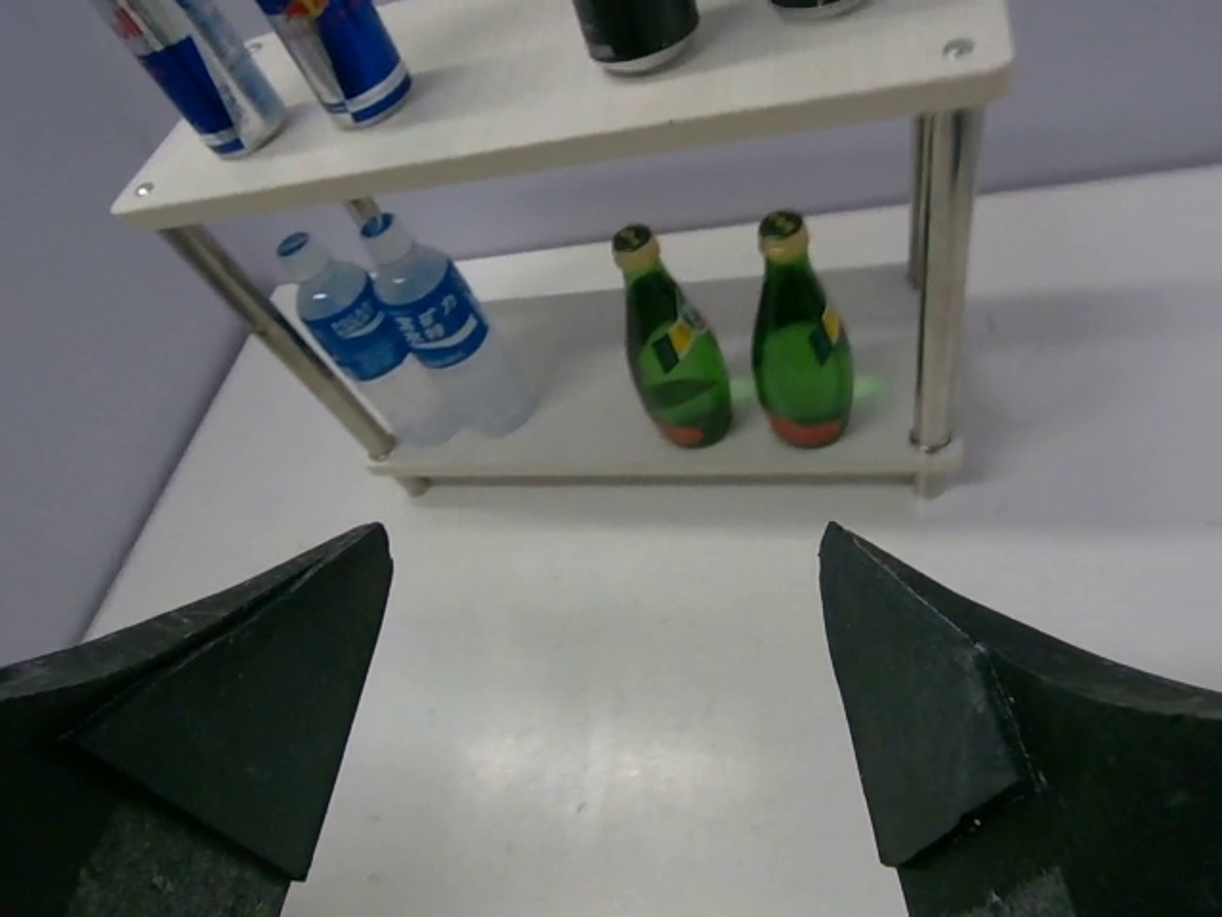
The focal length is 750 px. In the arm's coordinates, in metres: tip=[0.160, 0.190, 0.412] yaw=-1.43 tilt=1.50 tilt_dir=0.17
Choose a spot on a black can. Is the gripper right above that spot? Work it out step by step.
Black can: pixel (634, 37)
Going straight down, the gripper lands at: (810, 847)
Gap right in the image: about -0.005 m
Gap up in the image: about 0.287 m
Image right, in the arm's axes = (cos(yaw), sin(yaw)) = (cos(-1.43), sin(-1.43)) = (0.140, -0.990)
Image up, in the arm's axes = (-sin(yaw), cos(yaw)) = (0.990, 0.140)
Move = gap right * image right + gap up * image up = -0.005 * (0.140, -0.990) + 0.287 * (0.990, 0.140) = (0.283, 0.045) m
Target = tip + move = (0.160, 0.190) + (0.283, 0.045) = (0.443, 0.235) m
Length of the move = sqrt(0.283^2 + 0.045^2) = 0.287 m
Lined up (within 0.02 m)? 0.287 >= 0.02, so no
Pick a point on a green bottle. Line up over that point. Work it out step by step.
Green bottle: pixel (676, 362)
Going straight down, the gripper lands at: (810, 847)
Gap right in the image: about -0.037 m
Gap up in the image: about 0.271 m
Image right, in the arm's axes = (cos(yaw), sin(yaw)) = (cos(-1.43), sin(-1.43)) = (0.140, -0.990)
Image up, in the arm's axes = (-sin(yaw), cos(yaw)) = (0.990, 0.140)
Move = gap right * image right + gap up * image up = -0.037 * (0.140, -0.990) + 0.271 * (0.990, 0.140) = (0.263, 0.075) m
Target = tip + move = (0.160, 0.190) + (0.263, 0.075) = (0.423, 0.265) m
Length of the move = sqrt(0.263^2 + 0.075^2) = 0.273 m
Lined up to begin with (within 0.02 m)? 0.273 >= 0.02, so no
